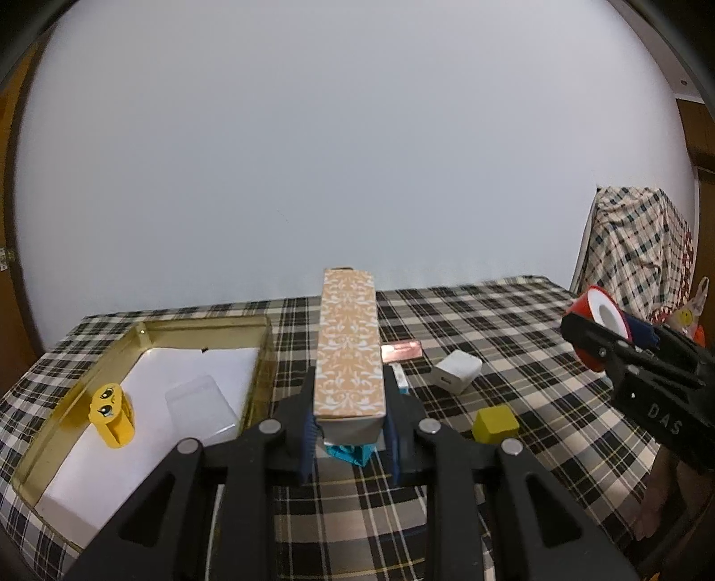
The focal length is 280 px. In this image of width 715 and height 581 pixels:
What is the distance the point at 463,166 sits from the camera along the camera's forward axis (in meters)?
0.443

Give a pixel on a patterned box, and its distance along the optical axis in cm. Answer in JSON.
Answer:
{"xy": [350, 353], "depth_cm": 10.2}

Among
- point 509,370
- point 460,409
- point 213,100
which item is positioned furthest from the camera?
point 213,100

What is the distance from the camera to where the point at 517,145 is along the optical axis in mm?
436

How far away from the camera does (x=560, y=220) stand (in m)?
0.525

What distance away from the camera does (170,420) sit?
0.192 metres

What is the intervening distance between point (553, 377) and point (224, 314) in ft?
1.577

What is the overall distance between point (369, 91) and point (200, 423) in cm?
52.7

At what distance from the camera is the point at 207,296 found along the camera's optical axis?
0.458m

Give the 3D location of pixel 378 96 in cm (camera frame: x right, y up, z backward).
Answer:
(5.0, 36.2, -37.1)

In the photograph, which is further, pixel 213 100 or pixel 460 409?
pixel 213 100

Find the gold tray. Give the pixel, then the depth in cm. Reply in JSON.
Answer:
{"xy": [210, 326], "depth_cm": 29.8}

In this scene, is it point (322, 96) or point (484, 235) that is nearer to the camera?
point (322, 96)

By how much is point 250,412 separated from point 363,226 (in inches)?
14.66

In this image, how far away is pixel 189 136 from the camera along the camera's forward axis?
1.123 ft

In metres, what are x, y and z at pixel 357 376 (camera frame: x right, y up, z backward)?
(0.003, -0.025, -0.095)

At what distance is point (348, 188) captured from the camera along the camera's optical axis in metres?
0.431

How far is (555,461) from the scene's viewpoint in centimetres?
14.4

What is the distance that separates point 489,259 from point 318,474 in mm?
533
